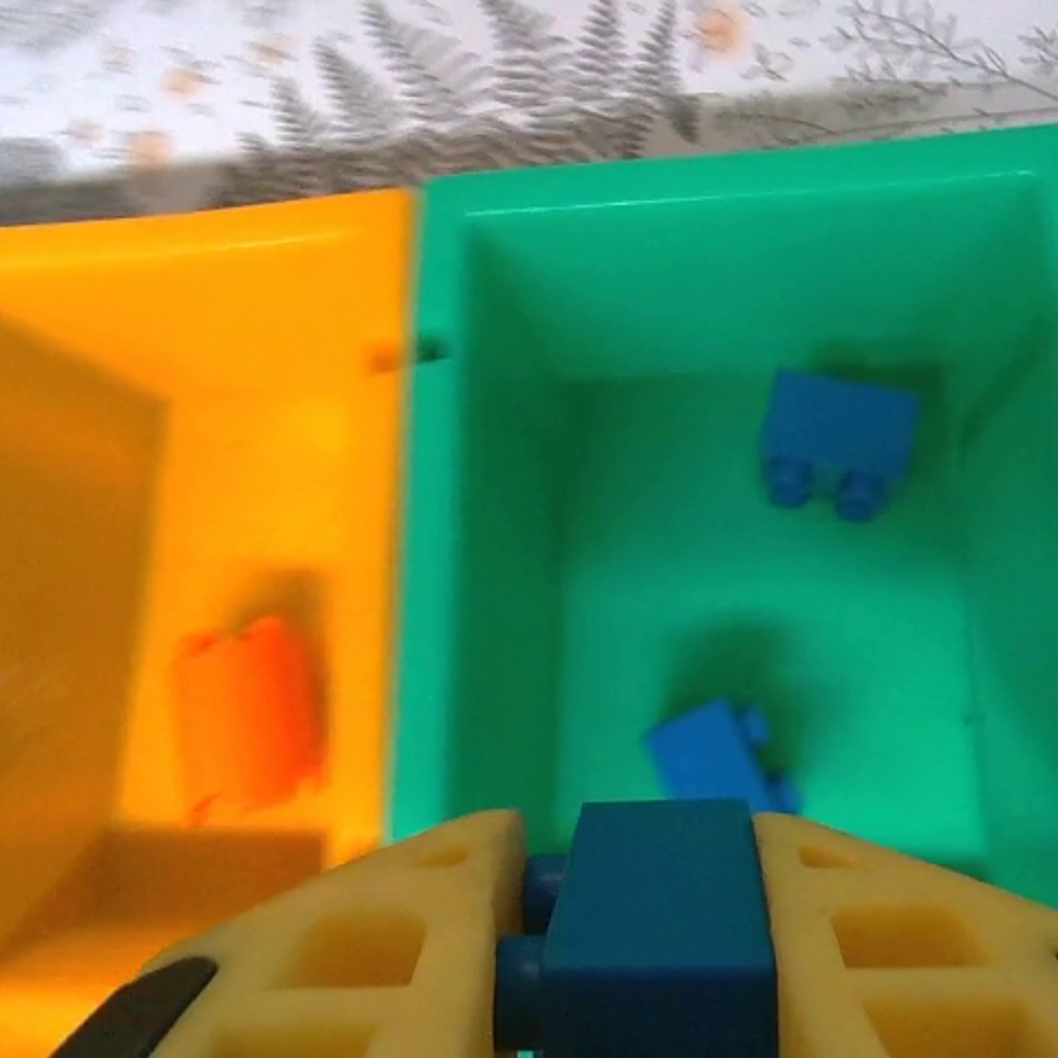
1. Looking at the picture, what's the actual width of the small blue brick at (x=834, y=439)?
I'd put it at 31 mm.
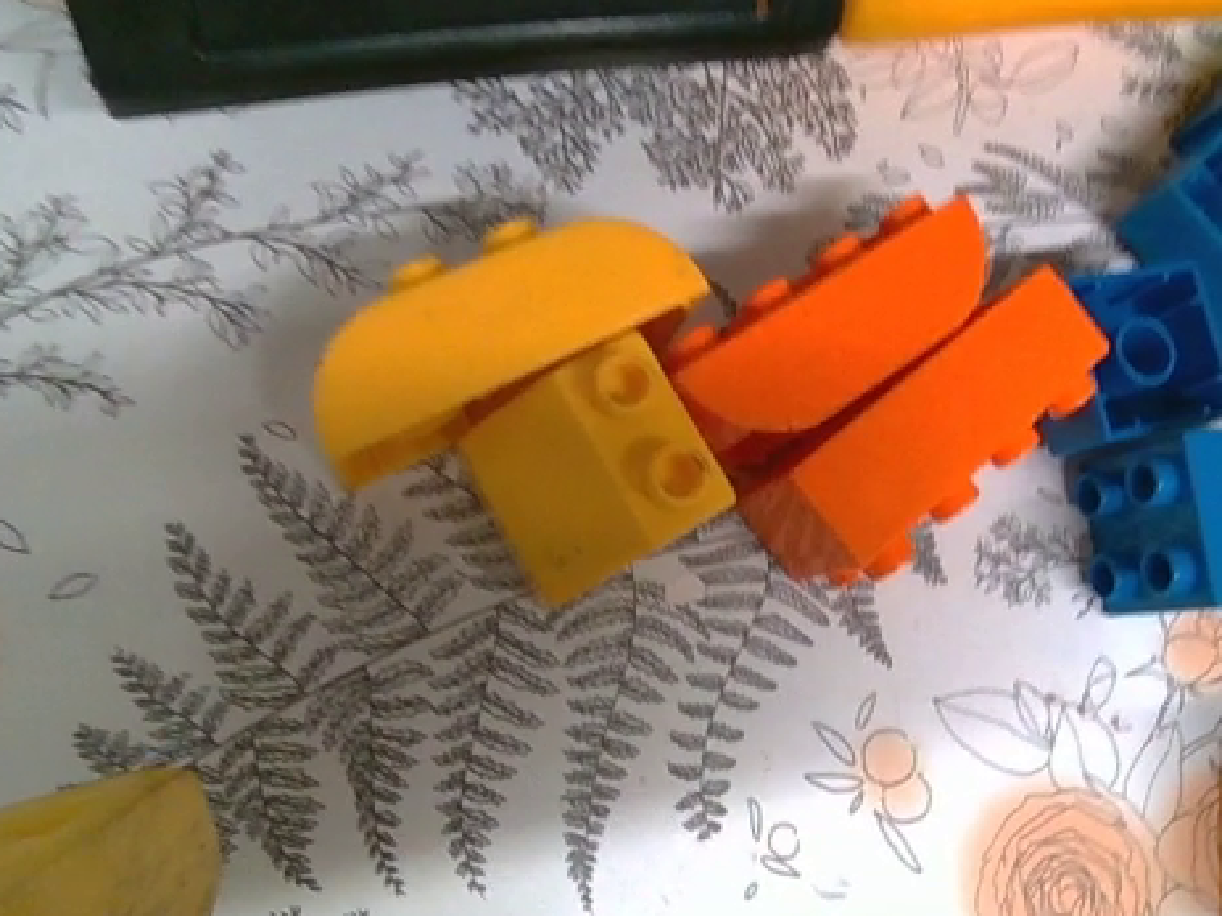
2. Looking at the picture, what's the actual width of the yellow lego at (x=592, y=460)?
I'd put it at 35 mm.
